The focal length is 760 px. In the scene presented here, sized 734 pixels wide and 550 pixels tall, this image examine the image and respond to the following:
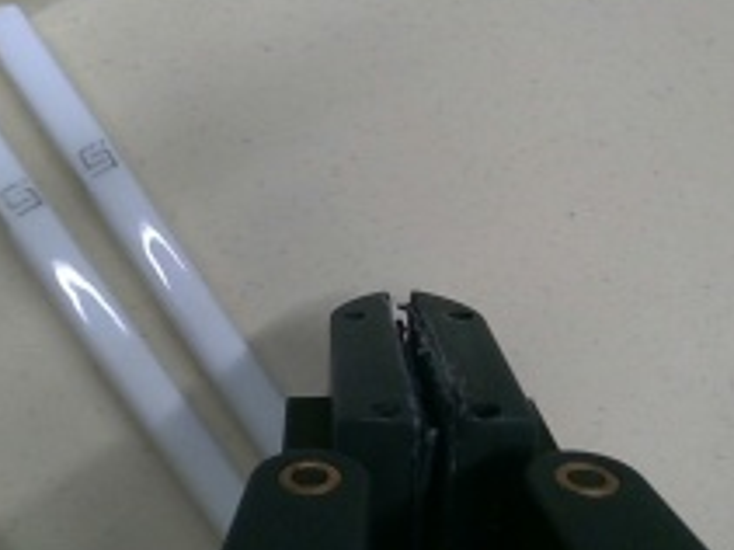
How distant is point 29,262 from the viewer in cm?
11.3

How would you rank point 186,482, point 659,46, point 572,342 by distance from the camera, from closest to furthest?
point 186,482 → point 572,342 → point 659,46

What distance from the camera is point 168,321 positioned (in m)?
0.115

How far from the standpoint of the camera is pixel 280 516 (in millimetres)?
62

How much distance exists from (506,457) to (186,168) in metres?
0.076

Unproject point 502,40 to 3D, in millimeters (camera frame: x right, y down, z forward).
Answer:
(25, -44, 146)

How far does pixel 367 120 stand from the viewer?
0.440 ft

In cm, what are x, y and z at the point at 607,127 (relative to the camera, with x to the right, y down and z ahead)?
(4.4, -2.7, 14.3)

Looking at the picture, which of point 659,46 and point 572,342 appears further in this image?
point 659,46

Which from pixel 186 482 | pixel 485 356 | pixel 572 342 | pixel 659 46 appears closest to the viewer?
pixel 485 356

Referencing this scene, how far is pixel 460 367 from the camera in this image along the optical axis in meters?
0.081

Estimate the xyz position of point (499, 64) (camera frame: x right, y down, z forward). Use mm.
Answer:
(24, -39, 144)

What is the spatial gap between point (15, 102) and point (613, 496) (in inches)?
4.25

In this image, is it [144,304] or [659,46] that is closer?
[144,304]

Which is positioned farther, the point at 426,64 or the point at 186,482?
the point at 426,64

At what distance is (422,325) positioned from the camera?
91 mm

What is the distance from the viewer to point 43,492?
0.333 ft

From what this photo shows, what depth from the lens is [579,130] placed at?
0.142 meters

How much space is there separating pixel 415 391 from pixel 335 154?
59 mm

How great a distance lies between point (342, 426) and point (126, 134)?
7.4 centimetres

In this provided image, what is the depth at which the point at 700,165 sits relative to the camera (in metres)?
0.144
